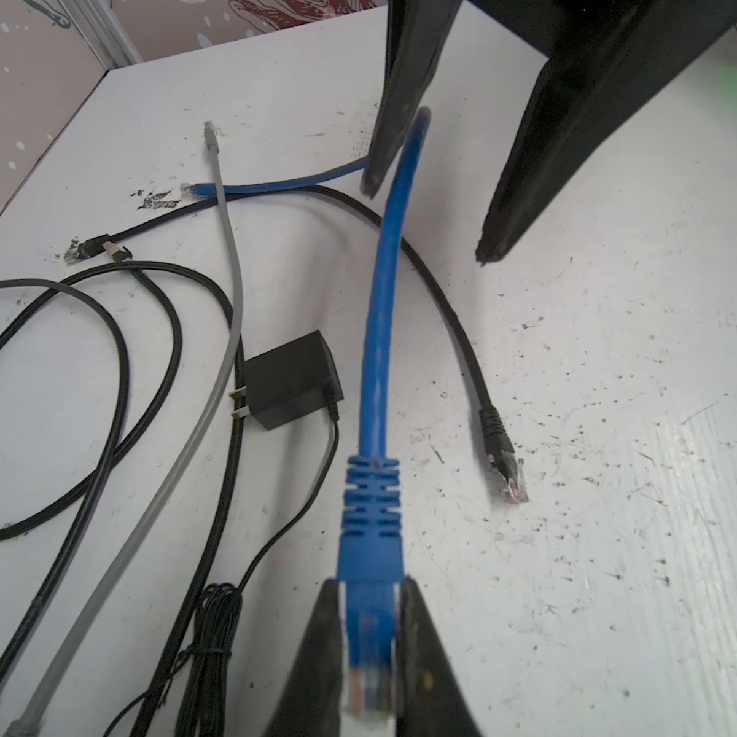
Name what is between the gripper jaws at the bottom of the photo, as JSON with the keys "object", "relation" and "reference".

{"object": "blue cable plug", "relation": "between", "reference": "gripper jaws"}

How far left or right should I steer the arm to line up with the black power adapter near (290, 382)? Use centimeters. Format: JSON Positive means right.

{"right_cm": -4}

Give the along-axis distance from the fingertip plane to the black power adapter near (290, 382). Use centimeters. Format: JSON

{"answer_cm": 14}

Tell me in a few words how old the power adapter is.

Can't tell its age from the photo

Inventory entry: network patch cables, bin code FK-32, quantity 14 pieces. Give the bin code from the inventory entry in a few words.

FK-32

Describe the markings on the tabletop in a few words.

Scattered dark specks and scuffs

